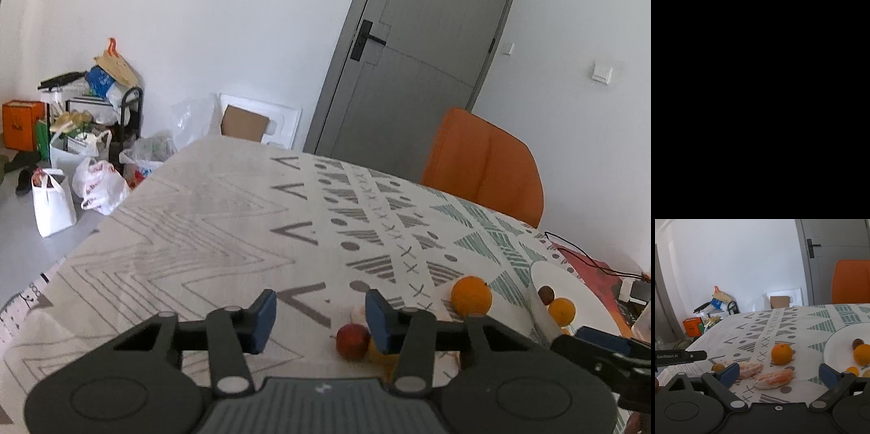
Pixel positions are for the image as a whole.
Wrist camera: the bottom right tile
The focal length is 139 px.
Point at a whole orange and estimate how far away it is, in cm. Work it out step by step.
Position in the image: (782, 353)
Opposite edges: (779, 365), (784, 343)
Span in pixels = √((784 - 779)² + (365 - 343)²) = 23 px
Actual span ≈ 4.3 cm
Depth = focal length · actual span / span in pixels = 139 · 4.3 / 23 = 26.0 cm
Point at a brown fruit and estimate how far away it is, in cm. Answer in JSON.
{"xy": [857, 343], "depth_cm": 23.3}
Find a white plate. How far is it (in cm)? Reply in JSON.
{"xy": [867, 329], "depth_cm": 25.1}
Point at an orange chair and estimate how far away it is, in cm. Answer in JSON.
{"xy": [869, 281], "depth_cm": 61.3}
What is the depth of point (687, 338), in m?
2.33
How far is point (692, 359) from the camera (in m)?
0.20
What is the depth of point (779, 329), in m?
0.38
